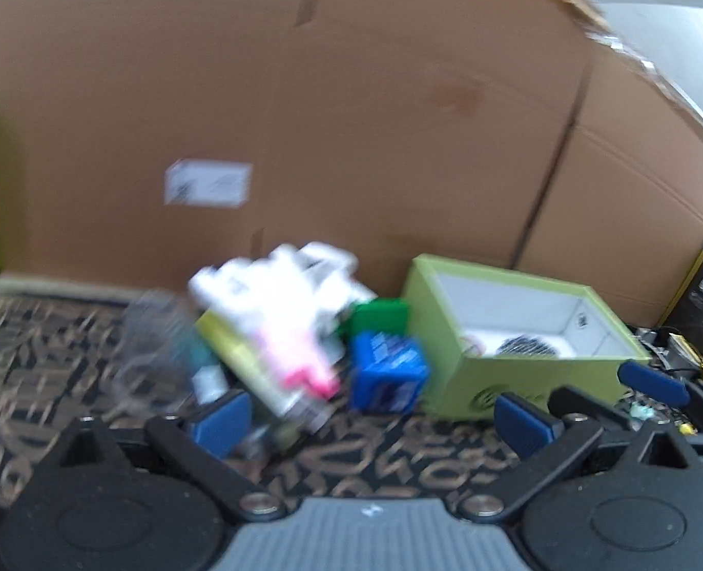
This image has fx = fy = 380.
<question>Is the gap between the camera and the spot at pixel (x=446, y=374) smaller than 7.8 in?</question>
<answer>No</answer>
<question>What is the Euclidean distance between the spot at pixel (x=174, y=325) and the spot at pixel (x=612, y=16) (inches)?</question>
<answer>41.9 in</answer>
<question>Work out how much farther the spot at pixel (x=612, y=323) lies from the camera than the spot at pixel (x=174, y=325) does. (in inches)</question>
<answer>6.6 in</answer>
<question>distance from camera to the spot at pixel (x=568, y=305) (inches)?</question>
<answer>19.1 in</answer>
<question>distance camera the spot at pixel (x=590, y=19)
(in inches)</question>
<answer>12.2 in</answer>
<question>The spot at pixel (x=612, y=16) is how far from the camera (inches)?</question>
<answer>22.8 in</answer>
